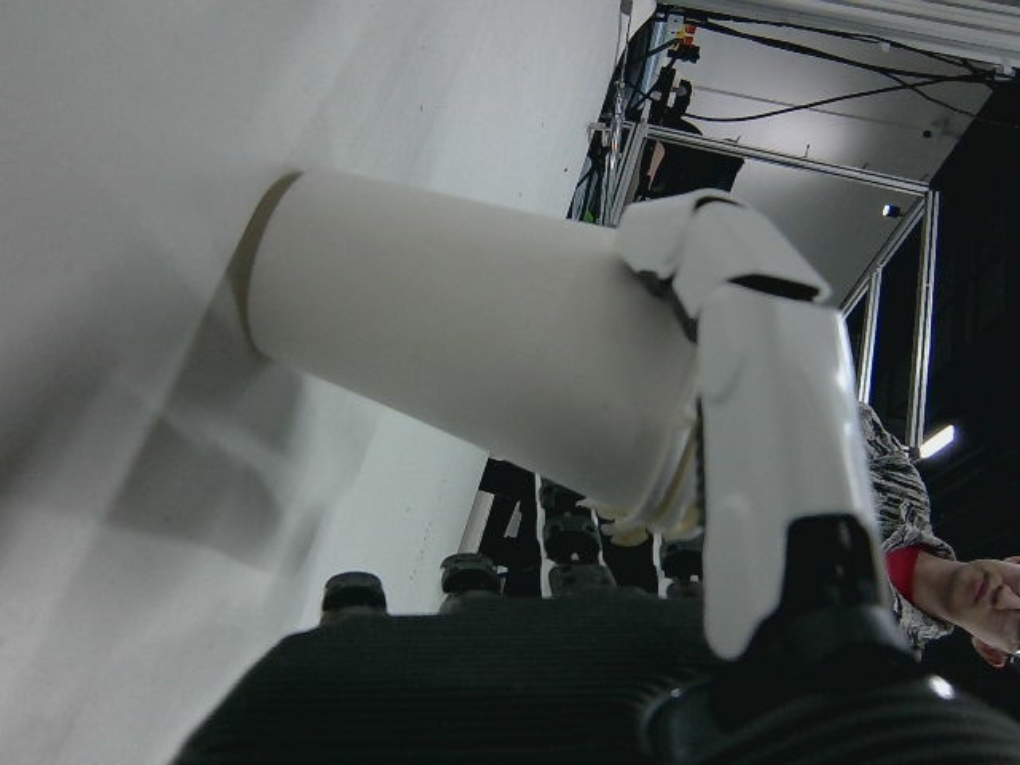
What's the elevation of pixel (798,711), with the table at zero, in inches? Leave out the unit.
4.7
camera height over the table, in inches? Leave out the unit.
3.8
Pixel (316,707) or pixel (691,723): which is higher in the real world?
pixel (691,723)
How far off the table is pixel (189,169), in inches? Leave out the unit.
0.0
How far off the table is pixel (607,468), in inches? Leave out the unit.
3.8
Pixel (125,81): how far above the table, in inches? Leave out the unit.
0.0
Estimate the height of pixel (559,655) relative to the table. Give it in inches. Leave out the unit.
3.8
